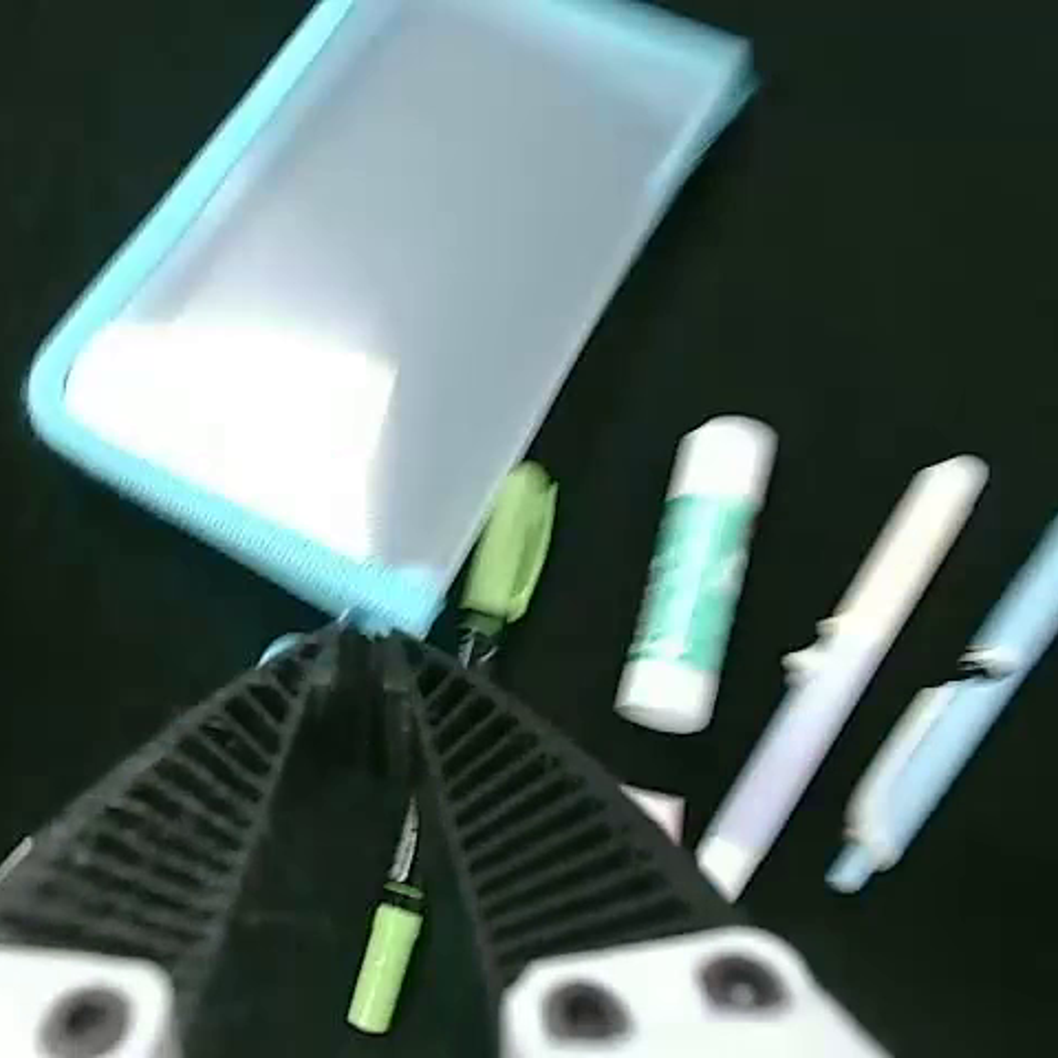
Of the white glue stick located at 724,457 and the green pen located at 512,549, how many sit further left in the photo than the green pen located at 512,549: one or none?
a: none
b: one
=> a
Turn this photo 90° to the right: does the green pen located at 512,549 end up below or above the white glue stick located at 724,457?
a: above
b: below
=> a
